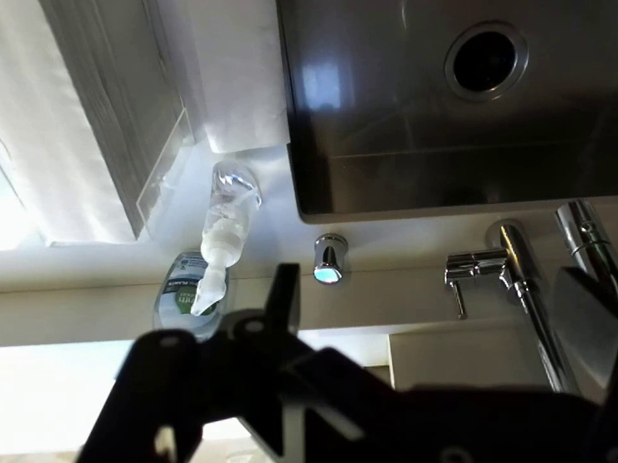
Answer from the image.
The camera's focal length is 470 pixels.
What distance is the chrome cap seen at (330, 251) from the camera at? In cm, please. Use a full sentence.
The chrome cap seen at (330, 251) has a depth from the camera of 64.2cm.
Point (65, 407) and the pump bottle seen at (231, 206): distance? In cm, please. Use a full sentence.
Taking depth into account, point (65, 407) and the pump bottle seen at (231, 206) are 50.4cm apart.
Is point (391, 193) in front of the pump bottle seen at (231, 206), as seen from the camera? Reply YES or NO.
NO
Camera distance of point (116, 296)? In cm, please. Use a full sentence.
Point (116, 296) appears at a camera distance of 72.2cm.
